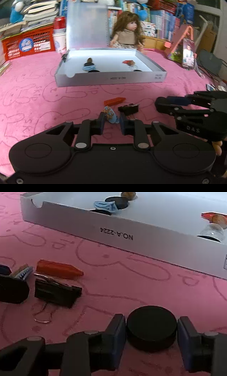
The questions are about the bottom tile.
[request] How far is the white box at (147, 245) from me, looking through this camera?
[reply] Roughly 249 millimeters from the viewpoint.
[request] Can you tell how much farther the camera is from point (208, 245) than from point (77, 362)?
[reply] 137 millimeters farther.
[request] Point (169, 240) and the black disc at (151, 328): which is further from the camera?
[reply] I think point (169, 240).
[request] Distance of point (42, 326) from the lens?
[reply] Around 188 millimeters.
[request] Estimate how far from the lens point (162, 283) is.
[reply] Approximately 226 millimeters.
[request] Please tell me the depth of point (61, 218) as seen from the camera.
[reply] Roughly 291 millimeters.
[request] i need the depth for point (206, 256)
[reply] 223 millimeters, roughly.
